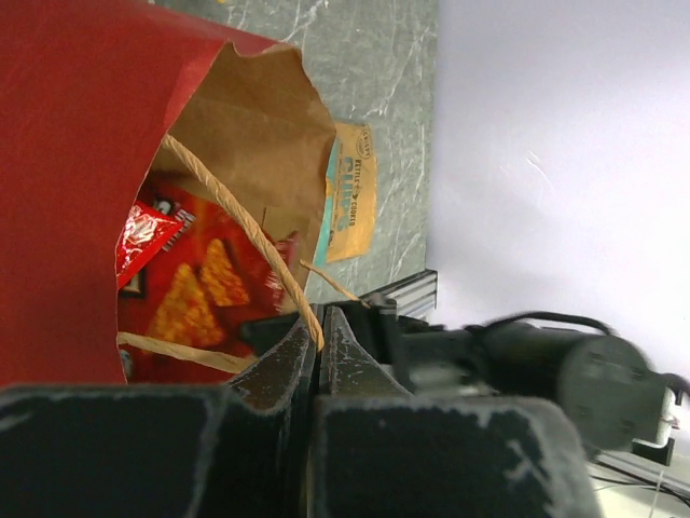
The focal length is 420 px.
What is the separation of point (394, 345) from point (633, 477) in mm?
810

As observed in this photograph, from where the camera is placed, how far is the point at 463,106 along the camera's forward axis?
34.69 inches

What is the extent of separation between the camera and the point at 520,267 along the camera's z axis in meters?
0.87

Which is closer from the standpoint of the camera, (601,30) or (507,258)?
(601,30)

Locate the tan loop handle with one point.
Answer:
(232, 210)

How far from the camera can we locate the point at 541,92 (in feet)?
2.57

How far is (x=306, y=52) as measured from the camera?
1.871ft

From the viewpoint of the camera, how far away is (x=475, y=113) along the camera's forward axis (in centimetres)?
86.7

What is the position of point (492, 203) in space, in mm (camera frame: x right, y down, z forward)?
(310, -122, 881)

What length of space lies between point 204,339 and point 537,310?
809 millimetres

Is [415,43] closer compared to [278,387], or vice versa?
[278,387]

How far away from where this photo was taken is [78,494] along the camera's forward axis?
0.098 ft

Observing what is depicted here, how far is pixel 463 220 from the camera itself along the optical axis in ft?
3.04

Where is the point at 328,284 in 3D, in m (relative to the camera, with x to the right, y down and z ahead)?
(-0.025, 0.036, 0.683)

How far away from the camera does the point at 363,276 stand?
76.2 cm

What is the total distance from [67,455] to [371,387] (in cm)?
5.4

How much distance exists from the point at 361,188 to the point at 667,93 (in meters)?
0.51

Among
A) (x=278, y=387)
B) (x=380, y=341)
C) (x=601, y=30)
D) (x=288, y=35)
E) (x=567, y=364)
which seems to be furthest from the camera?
(x=601, y=30)
